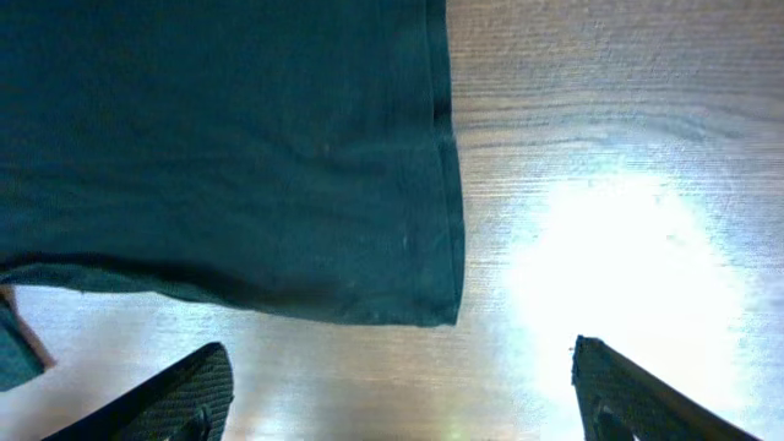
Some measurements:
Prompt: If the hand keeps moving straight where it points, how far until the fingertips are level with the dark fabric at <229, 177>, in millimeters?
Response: 154 mm along the approach axis.

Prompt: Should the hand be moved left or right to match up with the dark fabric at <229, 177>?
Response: From what I can see, left.

